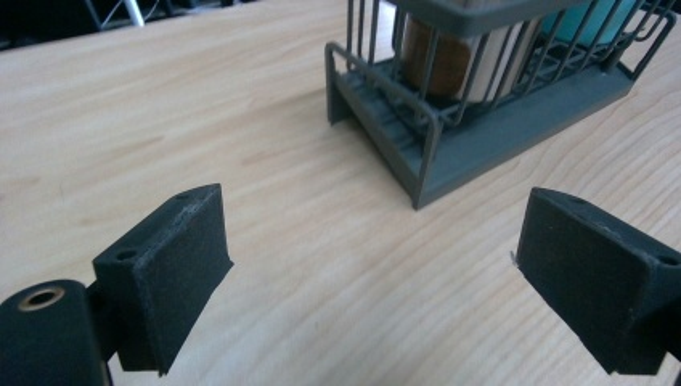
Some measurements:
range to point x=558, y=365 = 14.1 cm
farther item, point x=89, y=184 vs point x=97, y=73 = point x=97, y=73
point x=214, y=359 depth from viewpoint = 14.1 cm
